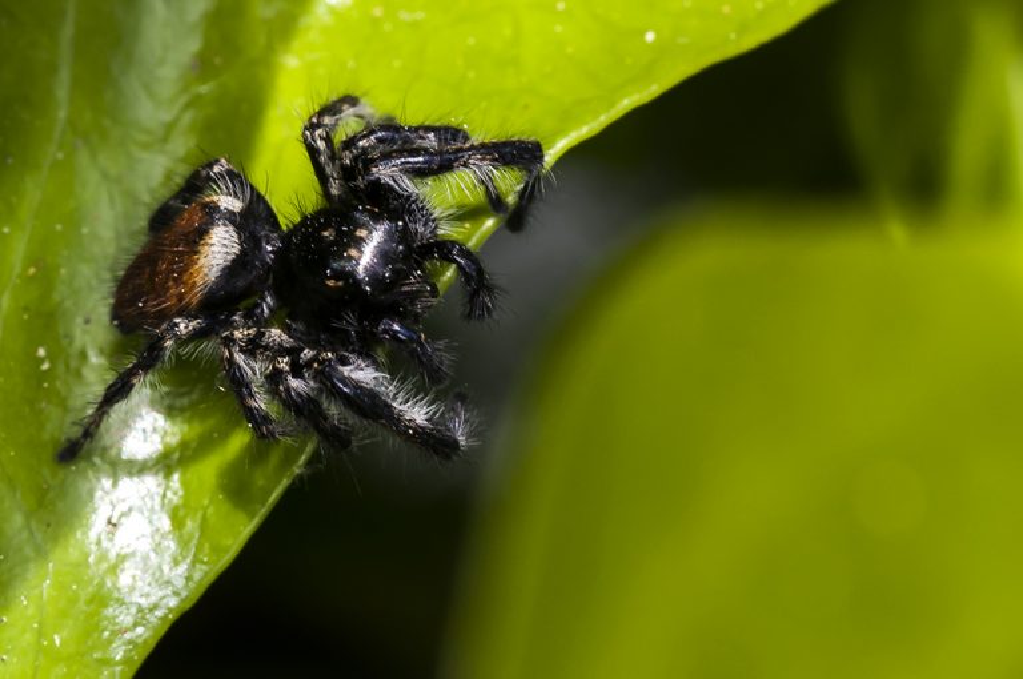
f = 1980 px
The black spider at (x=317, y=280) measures 0.8 cm across.
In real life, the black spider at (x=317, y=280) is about 1.3 cm long.
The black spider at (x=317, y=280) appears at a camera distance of 4.7 cm.
